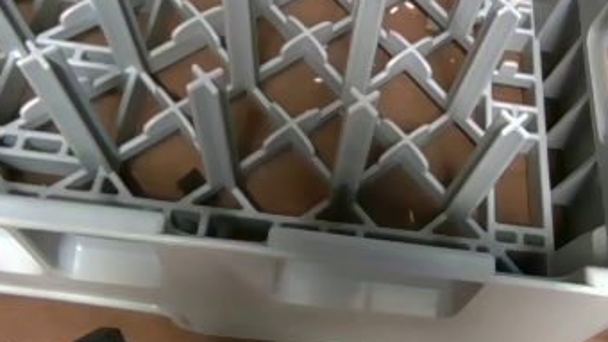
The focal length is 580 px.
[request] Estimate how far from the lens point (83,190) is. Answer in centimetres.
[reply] 26.3 cm
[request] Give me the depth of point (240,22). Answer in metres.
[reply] 0.244 m
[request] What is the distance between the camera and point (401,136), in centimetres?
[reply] 27.1 cm
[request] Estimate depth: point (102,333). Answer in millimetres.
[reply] 99 mm
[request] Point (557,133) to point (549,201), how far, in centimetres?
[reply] 3.4 cm
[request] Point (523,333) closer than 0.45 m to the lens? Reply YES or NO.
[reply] YES
